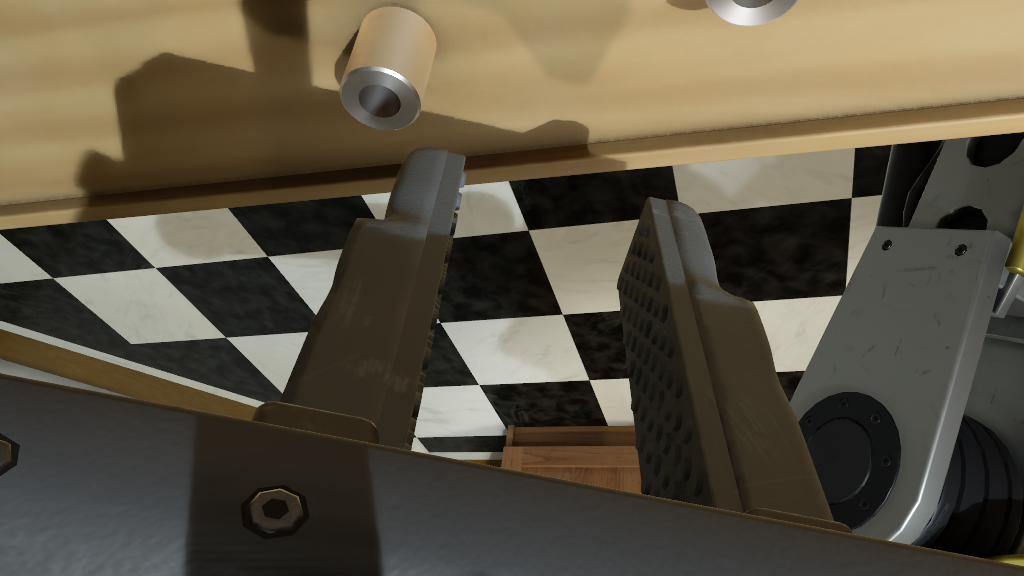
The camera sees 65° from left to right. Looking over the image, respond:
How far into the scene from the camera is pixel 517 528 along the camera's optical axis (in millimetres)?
62

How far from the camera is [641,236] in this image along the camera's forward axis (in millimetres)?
146

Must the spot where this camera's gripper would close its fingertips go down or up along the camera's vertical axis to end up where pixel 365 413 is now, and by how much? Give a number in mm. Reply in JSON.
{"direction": "down", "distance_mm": 26}

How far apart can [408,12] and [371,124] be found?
1.04 inches

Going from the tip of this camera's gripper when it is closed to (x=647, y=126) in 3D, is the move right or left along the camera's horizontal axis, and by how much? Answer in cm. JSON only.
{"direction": "right", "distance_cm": 2.8}

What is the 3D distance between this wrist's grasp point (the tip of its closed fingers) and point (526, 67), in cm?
5.7

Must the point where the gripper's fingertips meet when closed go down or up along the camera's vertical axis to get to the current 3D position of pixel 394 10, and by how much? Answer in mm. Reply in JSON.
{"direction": "up", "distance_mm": 50}

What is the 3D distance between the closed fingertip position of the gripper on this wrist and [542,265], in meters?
1.436

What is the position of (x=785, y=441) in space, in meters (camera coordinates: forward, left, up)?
(0.098, -0.033, -0.019)

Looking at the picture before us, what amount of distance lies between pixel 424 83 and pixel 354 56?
0.053 ft

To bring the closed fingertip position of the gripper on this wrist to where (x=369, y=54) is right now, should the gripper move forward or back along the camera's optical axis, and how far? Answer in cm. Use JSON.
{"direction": "forward", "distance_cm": 2.0}

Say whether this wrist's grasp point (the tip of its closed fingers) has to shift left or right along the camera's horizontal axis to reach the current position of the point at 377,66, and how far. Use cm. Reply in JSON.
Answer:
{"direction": "left", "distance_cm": 3.5}

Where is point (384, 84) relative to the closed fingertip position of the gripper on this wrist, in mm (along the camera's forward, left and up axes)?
(21, 33, 31)

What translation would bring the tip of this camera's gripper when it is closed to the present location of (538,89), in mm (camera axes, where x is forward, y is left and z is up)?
(45, 0, 36)

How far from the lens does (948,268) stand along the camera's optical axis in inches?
17.48

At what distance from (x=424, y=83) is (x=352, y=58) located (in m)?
0.016

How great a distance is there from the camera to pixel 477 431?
7.314 ft

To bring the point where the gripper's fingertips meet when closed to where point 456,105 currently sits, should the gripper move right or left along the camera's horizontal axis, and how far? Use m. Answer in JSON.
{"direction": "left", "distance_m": 0.020}

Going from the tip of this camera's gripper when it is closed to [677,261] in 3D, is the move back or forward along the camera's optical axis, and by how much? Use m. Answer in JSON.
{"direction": "back", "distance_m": 0.022}

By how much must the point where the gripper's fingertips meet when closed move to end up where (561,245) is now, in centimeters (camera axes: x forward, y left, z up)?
(137.8, -8.8, 6.8)
